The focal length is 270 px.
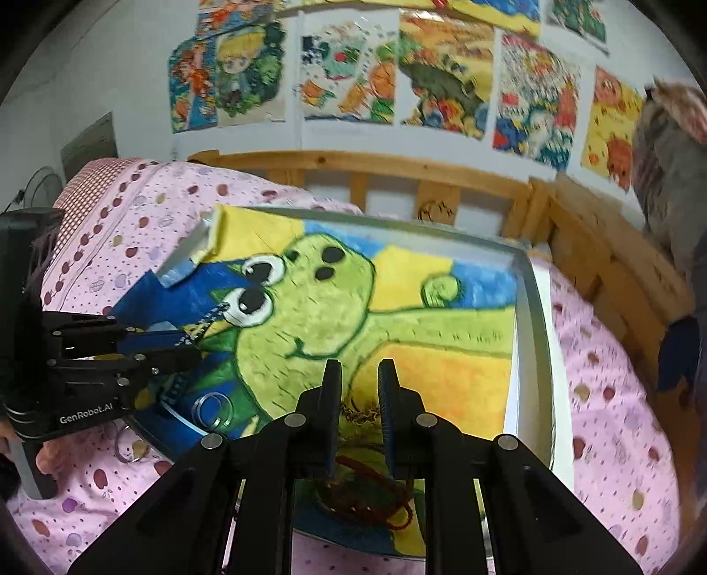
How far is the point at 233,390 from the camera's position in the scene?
0.599ft

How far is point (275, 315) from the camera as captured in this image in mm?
225

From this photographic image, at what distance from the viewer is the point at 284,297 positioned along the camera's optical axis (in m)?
0.237

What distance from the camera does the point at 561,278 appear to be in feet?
1.034

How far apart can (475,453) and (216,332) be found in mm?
220

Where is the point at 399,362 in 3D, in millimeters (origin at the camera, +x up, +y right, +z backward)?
(-46, 32, -192)

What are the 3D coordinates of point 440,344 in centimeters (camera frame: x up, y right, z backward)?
(-3.5, 6.5, -19.8)

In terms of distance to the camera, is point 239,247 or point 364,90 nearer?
point 239,247

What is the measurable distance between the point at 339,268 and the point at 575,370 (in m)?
0.243

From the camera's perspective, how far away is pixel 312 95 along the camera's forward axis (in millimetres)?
607

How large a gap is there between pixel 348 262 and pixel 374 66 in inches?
25.44

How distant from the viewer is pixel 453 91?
0.529 m

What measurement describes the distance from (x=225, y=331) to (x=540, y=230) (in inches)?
30.37

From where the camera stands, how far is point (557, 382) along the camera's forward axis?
0.169m

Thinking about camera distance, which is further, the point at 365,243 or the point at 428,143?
the point at 428,143

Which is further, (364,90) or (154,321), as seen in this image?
(364,90)

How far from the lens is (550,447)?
110 mm
